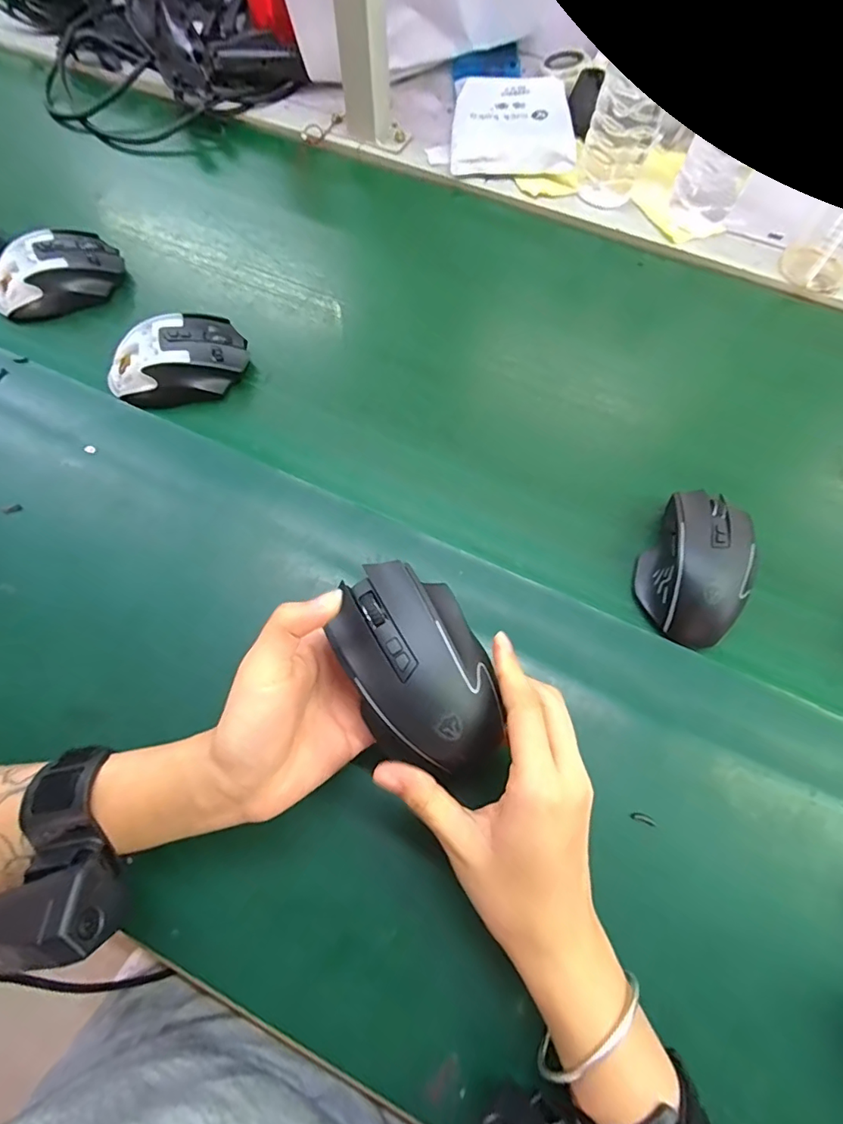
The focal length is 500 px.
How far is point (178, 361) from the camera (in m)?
0.403
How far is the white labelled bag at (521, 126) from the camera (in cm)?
55.1
